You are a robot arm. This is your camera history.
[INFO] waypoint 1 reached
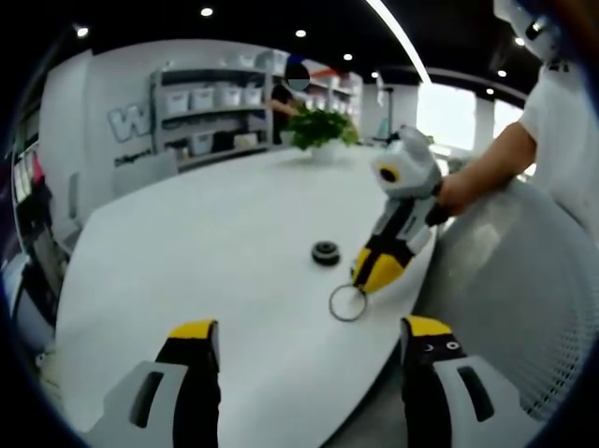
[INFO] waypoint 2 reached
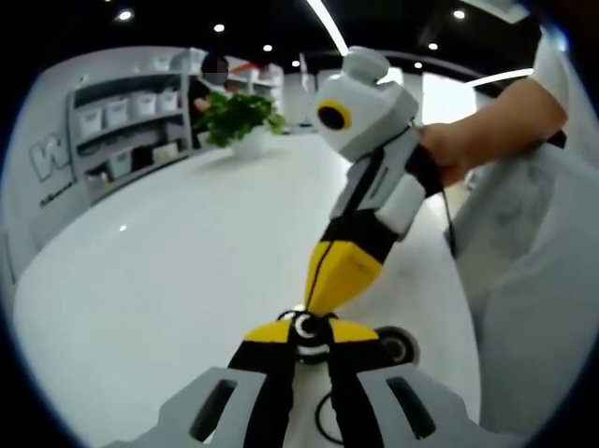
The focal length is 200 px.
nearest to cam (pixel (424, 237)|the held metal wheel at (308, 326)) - the held metal wheel at (308, 326)
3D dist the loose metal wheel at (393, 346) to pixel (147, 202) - 60.3 centimetres
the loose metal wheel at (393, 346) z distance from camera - 10.1 centimetres
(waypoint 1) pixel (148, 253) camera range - 30.8 centimetres
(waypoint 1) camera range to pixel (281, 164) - 97.2 centimetres
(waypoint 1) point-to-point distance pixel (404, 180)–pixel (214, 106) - 242.0 centimetres
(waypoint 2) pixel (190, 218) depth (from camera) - 31.1 centimetres
